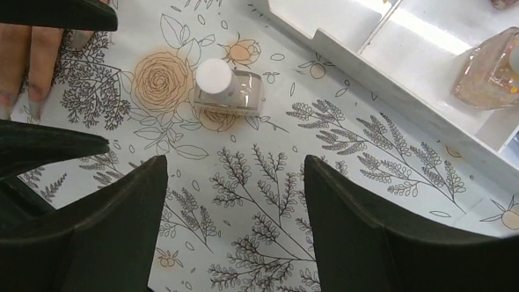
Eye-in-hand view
Which way do you tap the small polish bottle seen at 486,85, left or right in this view, to close the gap between it and the white cap seen at 216,80?
Answer: left
Rotating the image by a full turn, which half holds the small polish bottle seen at 486,85, left or right?
Answer: right
